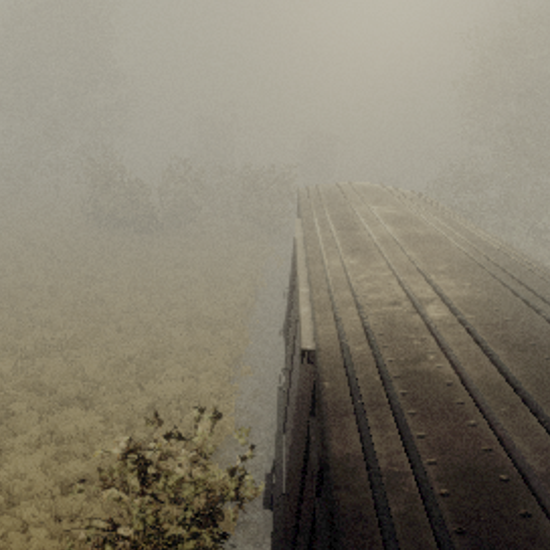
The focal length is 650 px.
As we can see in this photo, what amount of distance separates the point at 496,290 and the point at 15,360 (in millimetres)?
14973

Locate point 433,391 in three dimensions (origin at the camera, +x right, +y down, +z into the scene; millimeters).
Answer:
(1102, 844, 4654)

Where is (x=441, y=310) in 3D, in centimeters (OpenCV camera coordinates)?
(158, 39, 654)

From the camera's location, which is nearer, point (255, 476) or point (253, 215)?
point (255, 476)

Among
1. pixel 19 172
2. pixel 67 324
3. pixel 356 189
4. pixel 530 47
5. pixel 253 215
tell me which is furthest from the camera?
pixel 19 172

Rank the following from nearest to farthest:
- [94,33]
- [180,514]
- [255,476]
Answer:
[180,514]
[255,476]
[94,33]

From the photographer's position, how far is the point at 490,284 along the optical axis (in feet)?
25.3

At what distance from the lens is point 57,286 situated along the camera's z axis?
26.2 meters

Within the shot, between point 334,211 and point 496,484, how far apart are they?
1034cm

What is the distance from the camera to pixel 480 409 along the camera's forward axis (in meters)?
4.30

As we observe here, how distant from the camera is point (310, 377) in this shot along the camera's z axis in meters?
6.34

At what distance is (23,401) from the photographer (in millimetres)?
15587

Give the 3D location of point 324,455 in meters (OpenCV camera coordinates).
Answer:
(0.31, 1.15, 4.03)

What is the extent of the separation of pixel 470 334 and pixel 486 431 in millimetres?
1835

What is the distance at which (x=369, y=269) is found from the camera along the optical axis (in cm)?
840

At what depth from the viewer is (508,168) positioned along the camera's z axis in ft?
111

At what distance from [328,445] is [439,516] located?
0.97 metres

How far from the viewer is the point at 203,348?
20.8m

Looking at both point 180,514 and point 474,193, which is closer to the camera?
point 180,514

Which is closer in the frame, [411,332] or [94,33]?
[411,332]
